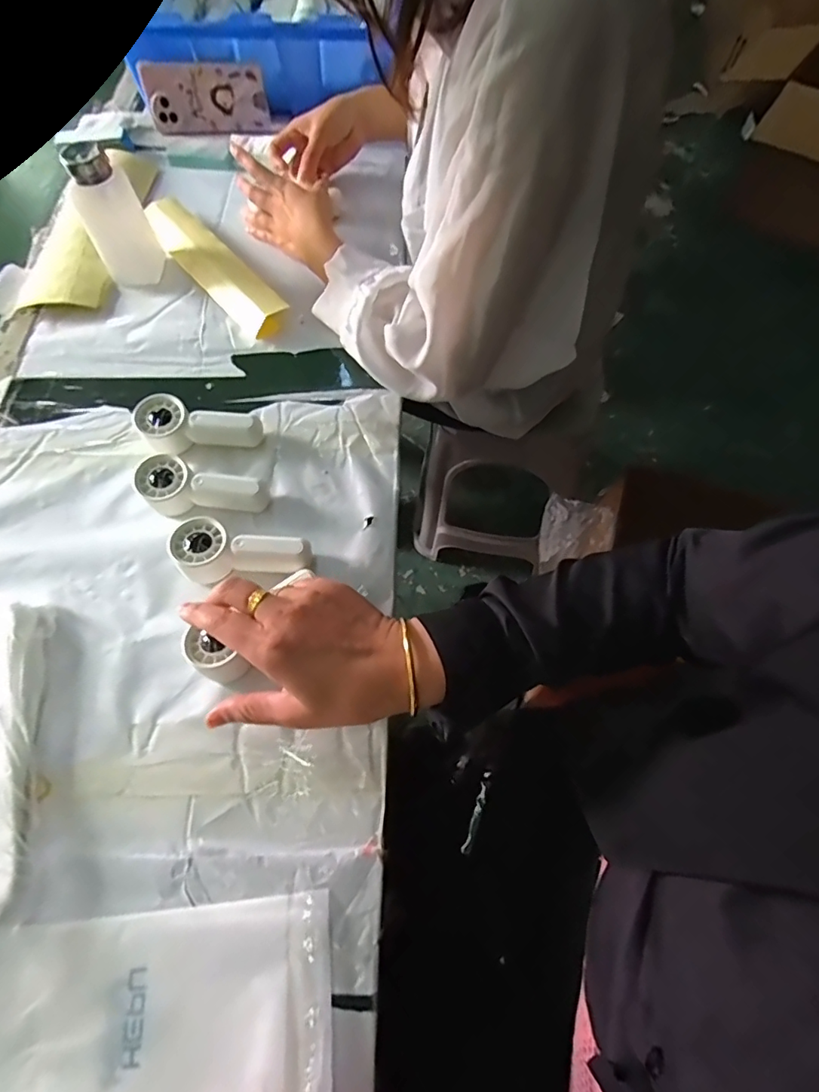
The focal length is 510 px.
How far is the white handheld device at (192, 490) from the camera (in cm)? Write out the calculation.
Opposite edges: (134, 472), (267, 507)
Real size: about 11.9 cm
Apparent size = sqrt((267 - 134)^2 + (507 - 472)^2) = 138 px
Distance from the camera = focal length * real size / apparent size = 510 * 11.9 / 138 = 44.0 cm
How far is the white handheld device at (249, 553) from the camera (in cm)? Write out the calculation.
Opposite edges: (171, 534), (312, 567)
Real size: about 12.1 cm
Apparent size = sqrt((312 - 171)^2 + (567 - 534)^2) = 145 px
Distance from the camera = focal length * real size / apparent size = 510 * 12.1 / 145 = 42.6 cm
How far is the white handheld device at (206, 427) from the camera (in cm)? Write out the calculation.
Opposite edges: (132, 413), (260, 444)
Real size: about 12.3 cm
Apparent size = sqrt((260 - 132)^2 + (444 - 413)^2) = 132 px
Distance from the camera = focal length * real size / apparent size = 510 * 12.3 / 132 = 47.5 cm
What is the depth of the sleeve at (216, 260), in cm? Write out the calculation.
Opposite edges: (150, 203), (278, 331)
Real size: about 20.7 cm
Apparent size = sqrt((278 - 150)^2 + (331 - 203)^2) = 181 px
Distance from the camera = focal length * real size / apparent size = 510 * 20.7 / 181 = 58.3 cm
